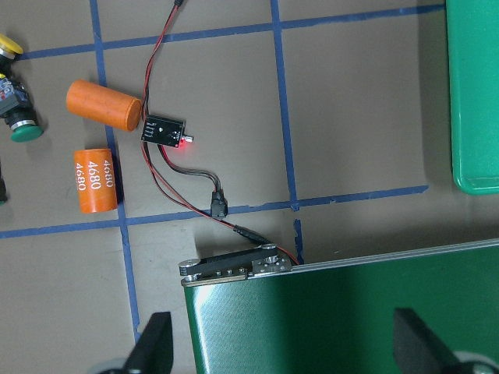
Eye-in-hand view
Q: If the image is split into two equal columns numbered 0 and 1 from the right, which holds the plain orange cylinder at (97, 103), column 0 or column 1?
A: column 1
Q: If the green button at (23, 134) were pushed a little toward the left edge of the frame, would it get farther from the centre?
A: yes
